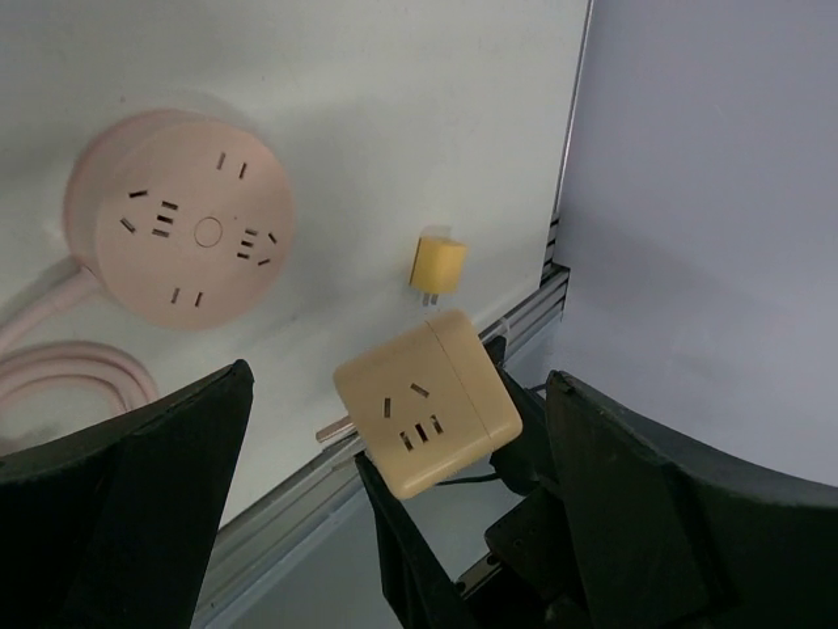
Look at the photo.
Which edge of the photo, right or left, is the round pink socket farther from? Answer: right
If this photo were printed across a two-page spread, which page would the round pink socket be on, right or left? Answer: left
